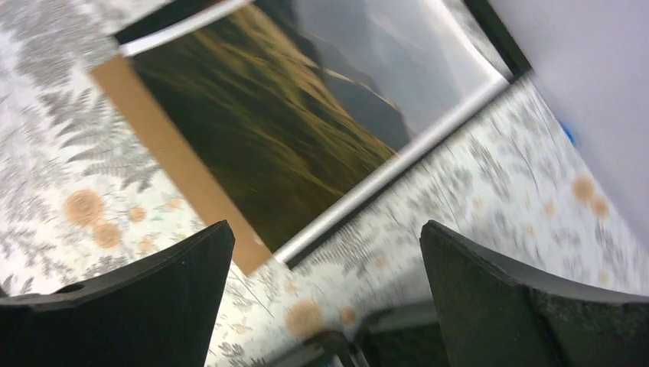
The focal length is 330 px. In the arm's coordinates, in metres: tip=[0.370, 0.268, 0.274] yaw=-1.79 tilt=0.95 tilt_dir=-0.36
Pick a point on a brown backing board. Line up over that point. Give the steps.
Brown backing board: at (115, 76)
Going straight down, the gripper lands at: (289, 215)
Error right in the picture ≈ -0.202 m
Error up in the picture ≈ 0.164 m
Picture right, in the arm's axes = (cos(yaw), sin(yaw)) = (cos(-1.79), sin(-1.79)) = (-0.217, -0.976)
Picture up, in the arm's axes = (-sin(yaw), cos(yaw)) = (0.976, -0.217)
Move = error right * picture right + error up * picture up = -0.202 * (-0.217, -0.976) + 0.164 * (0.976, -0.217) = (0.204, 0.162) m
New position = tip + move = (0.370, 0.268) + (0.204, 0.162) = (0.574, 0.430) m
Distance to move = sqrt(0.204^2 + 0.162^2) = 0.260 m
Already lined up (within 0.02 m)? 0.260 >= 0.02, so no
